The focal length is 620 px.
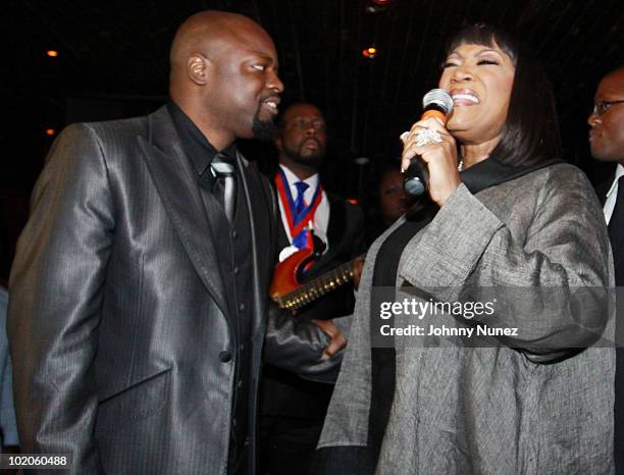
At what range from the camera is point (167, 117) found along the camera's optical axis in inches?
79.9

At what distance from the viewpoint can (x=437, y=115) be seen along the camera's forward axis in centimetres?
159

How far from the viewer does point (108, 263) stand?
174cm

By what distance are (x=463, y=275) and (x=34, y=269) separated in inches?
43.1

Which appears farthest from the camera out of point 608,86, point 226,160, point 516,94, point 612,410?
point 608,86

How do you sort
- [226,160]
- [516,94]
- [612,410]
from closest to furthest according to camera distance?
[612,410] < [516,94] < [226,160]

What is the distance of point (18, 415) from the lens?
63.1 inches

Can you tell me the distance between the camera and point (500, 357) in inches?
59.6

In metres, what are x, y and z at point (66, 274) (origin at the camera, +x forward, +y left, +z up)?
(1.62, 0.64, -0.10)

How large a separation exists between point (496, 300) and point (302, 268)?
7.97 feet

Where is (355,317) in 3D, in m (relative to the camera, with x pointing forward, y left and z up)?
(1.98, -0.14, -0.25)

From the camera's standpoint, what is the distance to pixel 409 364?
5.27 feet

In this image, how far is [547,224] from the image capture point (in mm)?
1477

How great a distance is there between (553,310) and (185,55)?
152 centimetres

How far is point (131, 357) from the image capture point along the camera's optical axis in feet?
5.60

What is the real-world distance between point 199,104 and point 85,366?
971 millimetres

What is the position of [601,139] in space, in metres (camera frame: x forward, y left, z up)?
(2.97, -1.38, 0.47)

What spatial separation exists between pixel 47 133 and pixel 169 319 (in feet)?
28.2

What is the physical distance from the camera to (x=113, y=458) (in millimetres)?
1675

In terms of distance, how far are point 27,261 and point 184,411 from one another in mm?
586

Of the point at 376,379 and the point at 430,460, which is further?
the point at 376,379

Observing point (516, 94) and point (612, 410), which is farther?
point (516, 94)

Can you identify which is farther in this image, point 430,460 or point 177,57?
point 177,57
